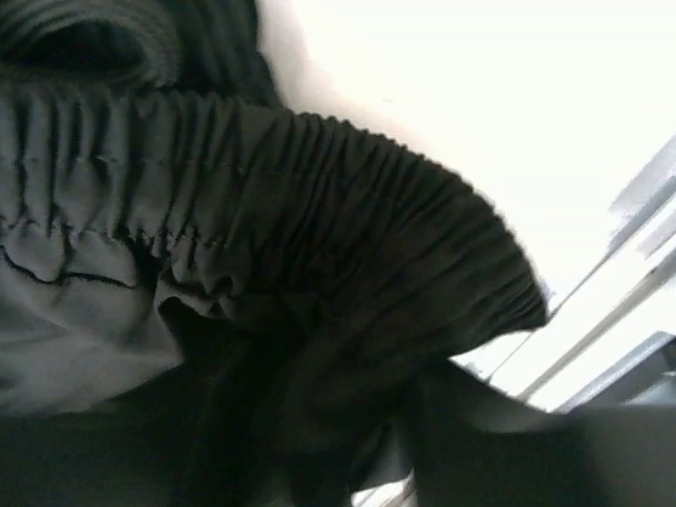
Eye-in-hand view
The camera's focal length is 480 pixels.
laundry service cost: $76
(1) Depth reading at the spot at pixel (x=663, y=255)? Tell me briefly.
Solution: About 136 millimetres from the camera.
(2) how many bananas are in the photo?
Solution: there are no bananas in the photo.
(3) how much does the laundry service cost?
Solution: $76
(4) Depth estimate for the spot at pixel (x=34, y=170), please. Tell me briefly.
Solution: Somewhere near 104 millimetres.
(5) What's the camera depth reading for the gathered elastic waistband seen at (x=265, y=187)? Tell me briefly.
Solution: About 108 millimetres from the camera.
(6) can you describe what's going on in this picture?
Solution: a dark, bunched-up piece of cloth with a stretchy gathered edge fills much of the view, with more dark material at the top left. behind it is a bright white surface, with some pale straight edges on the right. the bottom of the photo is dark and blurry.
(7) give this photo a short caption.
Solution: a close-up of a dark garment with a ruched elastic edge against a bright white background.
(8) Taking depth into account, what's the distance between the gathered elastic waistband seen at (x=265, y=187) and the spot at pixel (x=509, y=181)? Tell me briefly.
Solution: About 57 millimetres.
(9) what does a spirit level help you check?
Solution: it helps you check whether a surface is perfectly horizontal or vertical.
